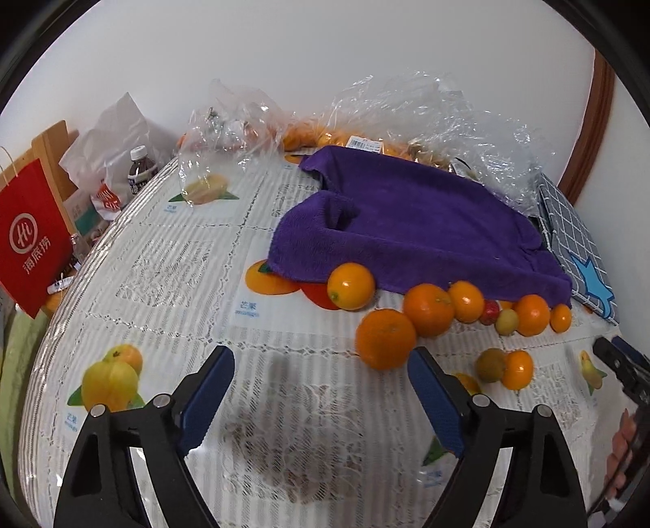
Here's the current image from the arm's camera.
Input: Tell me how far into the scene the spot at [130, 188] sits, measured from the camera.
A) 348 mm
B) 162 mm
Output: A
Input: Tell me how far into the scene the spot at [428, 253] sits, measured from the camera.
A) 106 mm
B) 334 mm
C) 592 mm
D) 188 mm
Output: D
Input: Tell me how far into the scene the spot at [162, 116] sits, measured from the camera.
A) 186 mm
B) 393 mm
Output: B
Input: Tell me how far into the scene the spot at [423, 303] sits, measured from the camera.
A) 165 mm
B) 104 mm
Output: A
